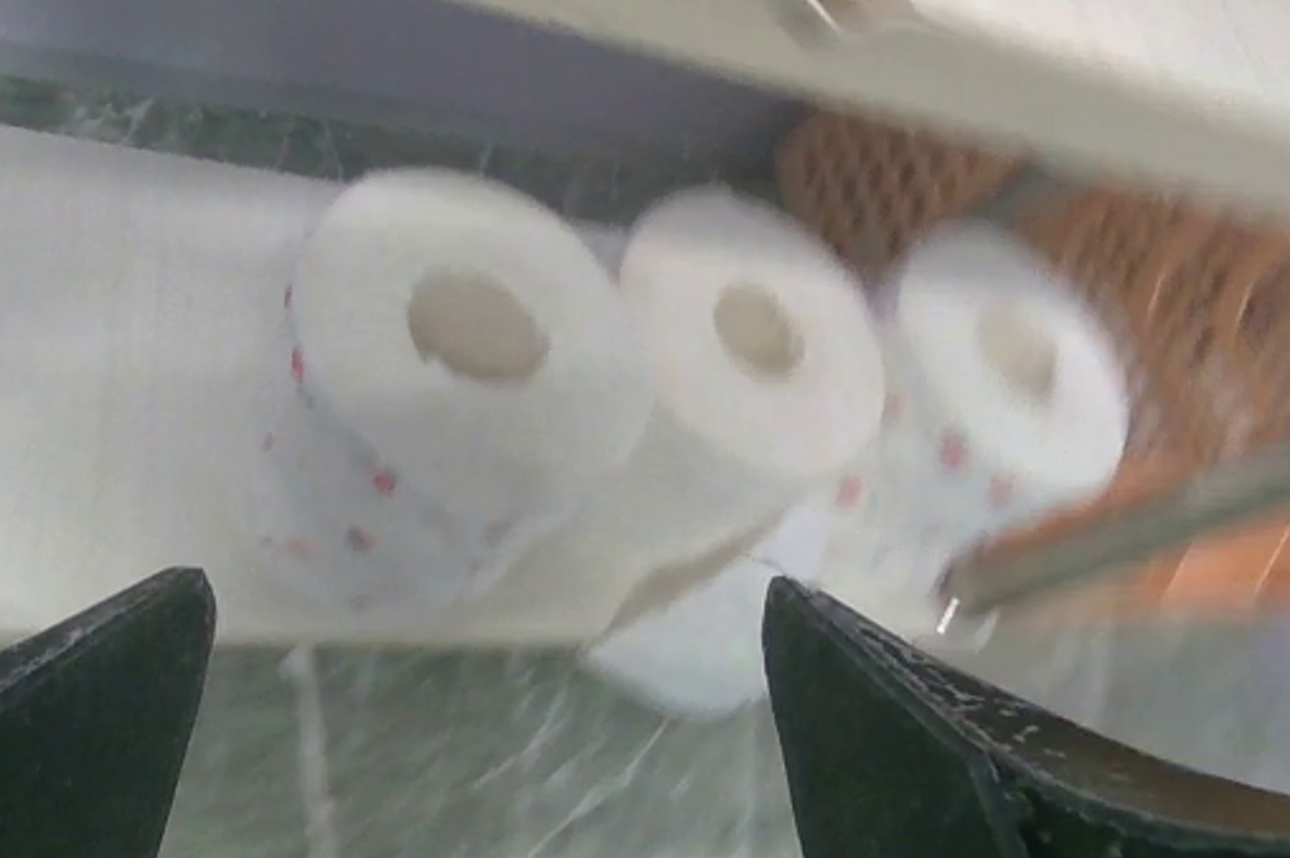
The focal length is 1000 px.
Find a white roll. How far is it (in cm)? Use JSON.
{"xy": [1004, 409], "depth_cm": 35.0}
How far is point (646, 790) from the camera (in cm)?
43.5
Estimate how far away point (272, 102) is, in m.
0.513
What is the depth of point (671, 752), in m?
0.447
